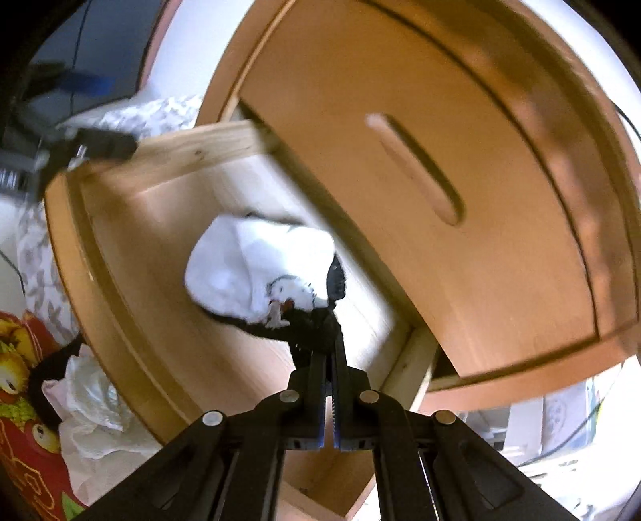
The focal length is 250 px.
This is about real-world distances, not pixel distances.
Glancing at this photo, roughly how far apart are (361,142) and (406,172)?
0.114 ft

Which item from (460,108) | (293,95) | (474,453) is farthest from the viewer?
(293,95)

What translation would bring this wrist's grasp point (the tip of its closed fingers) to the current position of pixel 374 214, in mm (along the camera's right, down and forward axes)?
(32, -82, 28)

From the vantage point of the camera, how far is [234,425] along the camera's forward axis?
0.210 feet

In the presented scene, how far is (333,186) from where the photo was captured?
0.164 metres

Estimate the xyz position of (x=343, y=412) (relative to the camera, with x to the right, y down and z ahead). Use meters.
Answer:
(0.006, 0.042, 0.072)

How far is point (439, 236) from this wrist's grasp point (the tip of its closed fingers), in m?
0.095

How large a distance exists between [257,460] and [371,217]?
151 mm

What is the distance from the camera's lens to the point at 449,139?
0.104 meters

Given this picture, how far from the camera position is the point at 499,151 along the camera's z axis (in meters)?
0.090

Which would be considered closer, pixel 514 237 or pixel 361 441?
pixel 361 441

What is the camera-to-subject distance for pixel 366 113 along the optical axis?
0.122 meters

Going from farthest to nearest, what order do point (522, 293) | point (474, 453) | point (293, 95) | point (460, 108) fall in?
point (293, 95) → point (522, 293) → point (460, 108) → point (474, 453)

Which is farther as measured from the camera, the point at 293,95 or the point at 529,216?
the point at 293,95

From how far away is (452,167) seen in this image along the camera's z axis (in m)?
0.112

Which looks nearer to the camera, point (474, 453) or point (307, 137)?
point (474, 453)

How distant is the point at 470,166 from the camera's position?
10.5cm

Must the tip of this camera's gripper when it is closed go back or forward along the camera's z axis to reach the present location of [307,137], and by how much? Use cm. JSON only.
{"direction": "forward", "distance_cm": 2.4}

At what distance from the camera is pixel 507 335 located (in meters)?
0.135

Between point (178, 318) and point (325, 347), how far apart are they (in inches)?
4.20

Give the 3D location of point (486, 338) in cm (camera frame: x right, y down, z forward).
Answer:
(11.7, 4.0, 14.7)

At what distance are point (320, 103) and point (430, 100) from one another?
73 mm

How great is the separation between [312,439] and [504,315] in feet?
0.470

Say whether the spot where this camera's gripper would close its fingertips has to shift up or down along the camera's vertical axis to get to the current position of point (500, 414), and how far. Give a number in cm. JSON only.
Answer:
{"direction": "down", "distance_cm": 39.2}

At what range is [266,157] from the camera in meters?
0.231

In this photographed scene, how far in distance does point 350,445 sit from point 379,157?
0.483ft

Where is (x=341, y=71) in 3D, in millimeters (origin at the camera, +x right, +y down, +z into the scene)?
(11, -132, 112)
